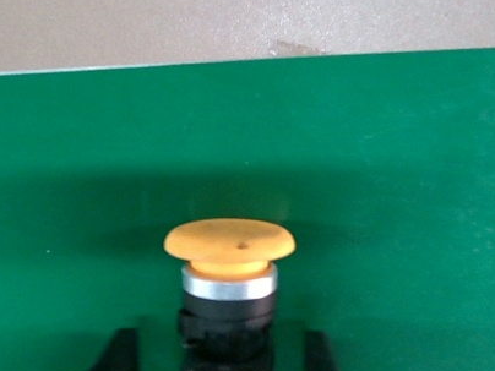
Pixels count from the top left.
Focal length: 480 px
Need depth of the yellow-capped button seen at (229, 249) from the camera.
~0.130 meters.
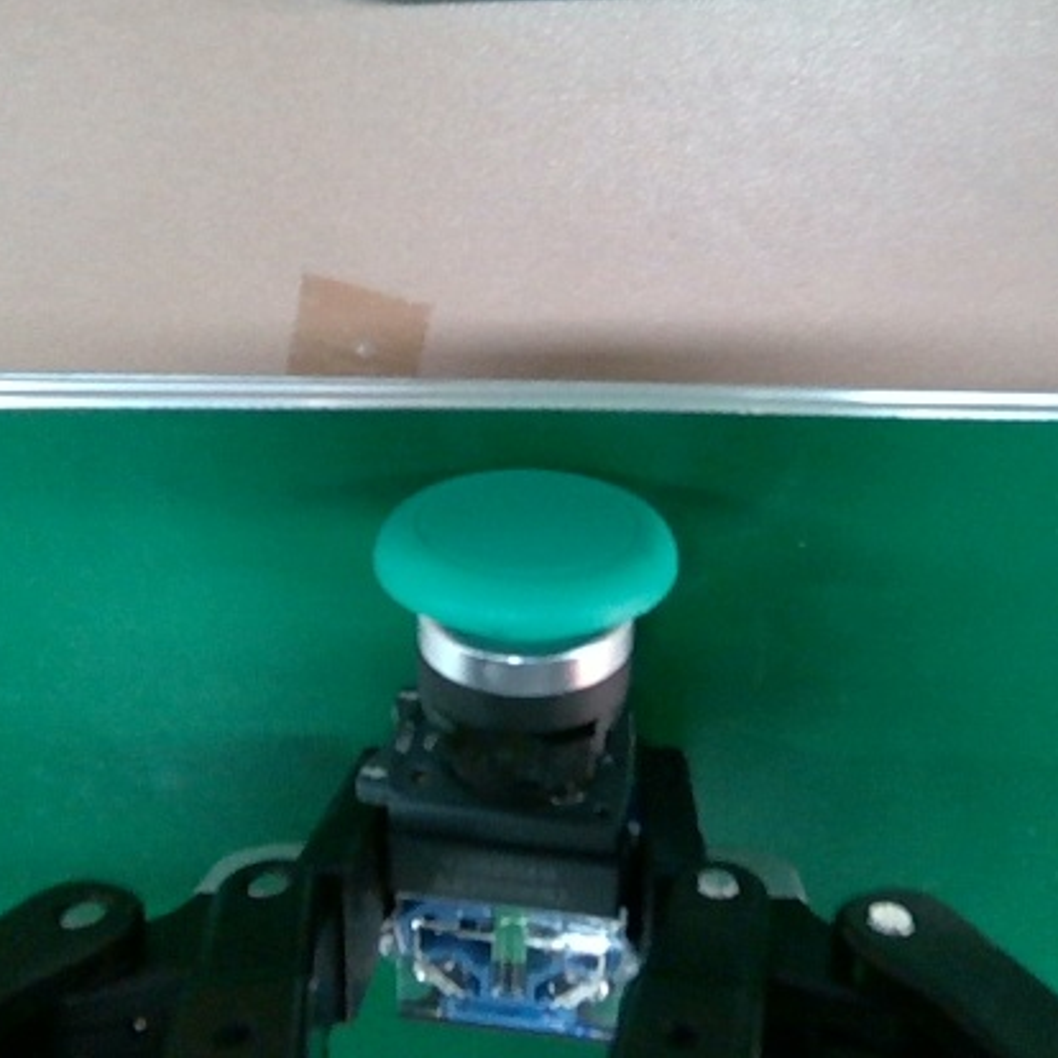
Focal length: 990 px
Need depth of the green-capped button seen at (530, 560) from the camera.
~0.125 meters.
